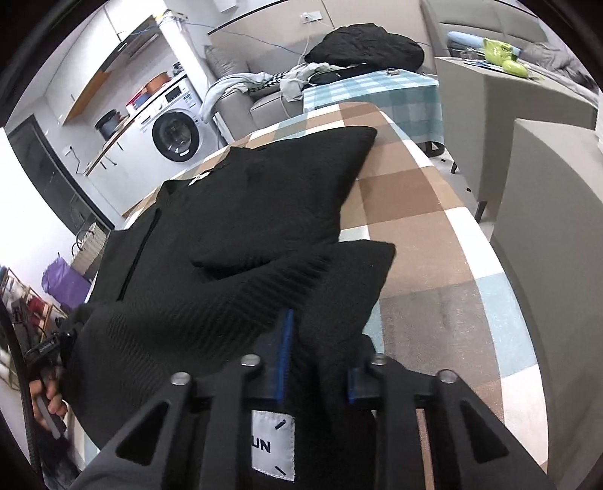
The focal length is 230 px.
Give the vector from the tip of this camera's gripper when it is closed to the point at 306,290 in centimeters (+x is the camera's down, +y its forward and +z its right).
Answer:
(-2.0, 0.1, -0.4)

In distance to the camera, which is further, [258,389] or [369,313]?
[369,313]

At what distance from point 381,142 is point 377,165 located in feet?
0.174

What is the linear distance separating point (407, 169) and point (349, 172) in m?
0.056

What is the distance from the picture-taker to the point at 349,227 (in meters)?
0.173

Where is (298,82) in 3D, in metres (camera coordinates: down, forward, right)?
(-1.042, 1.062, -0.075)

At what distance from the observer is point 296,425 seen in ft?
0.309

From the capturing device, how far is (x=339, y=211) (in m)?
0.183

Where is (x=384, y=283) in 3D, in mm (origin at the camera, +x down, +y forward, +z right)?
(13, 136, 44)

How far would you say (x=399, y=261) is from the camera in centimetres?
14.1

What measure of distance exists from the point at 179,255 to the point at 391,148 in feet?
0.870

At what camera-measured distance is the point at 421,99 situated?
0.658m

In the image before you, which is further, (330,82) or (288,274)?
(330,82)

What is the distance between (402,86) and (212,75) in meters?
1.461

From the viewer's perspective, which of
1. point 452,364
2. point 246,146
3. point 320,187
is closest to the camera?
point 452,364

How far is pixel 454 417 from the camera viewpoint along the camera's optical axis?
0.049m

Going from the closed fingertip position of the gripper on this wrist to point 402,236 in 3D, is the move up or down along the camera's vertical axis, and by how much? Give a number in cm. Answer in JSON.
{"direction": "up", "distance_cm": 5.3}

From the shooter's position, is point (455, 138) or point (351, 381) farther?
point (455, 138)

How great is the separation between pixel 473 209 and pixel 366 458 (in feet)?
2.646

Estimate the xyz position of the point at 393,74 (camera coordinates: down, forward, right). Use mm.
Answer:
(-934, 827, 409)

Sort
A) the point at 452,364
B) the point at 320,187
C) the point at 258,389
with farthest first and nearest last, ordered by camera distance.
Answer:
1. the point at 320,187
2. the point at 452,364
3. the point at 258,389

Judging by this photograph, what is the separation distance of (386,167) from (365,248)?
11.2 centimetres

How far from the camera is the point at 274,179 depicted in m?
0.235

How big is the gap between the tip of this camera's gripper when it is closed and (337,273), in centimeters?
3.3

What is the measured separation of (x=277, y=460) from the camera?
8.4cm

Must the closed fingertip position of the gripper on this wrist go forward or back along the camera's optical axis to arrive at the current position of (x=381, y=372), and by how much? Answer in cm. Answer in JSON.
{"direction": "back", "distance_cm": 5.6}

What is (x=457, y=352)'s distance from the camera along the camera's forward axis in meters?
0.096
